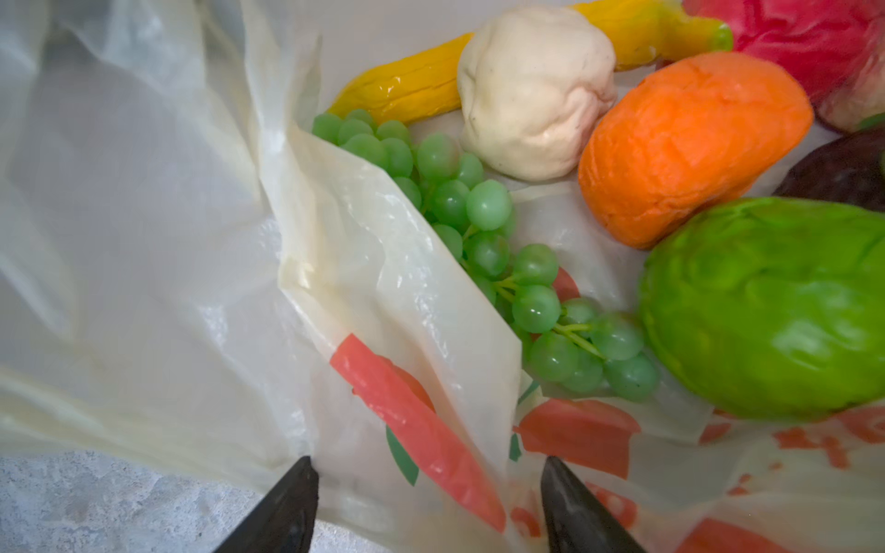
### Relative to the fingertips, is the green ball at (775, 307) or the yellow banana at (398, 89) nearer?
A: the yellow banana
B: the green ball
B

### sideways offset the cream bulb at (536, 91) vs gripper
A: right 4.1 cm
B: left 4.1 cm
A

### Tool tip moves 10 cm along its heading. Still short of the cream bulb at (536, 91) afterwards?
A: Yes
B: No
B

### Gripper vs the cream bulb at (536, 91) in the camera picture: move up or move down to point straight at it?
A: up
B: down
A

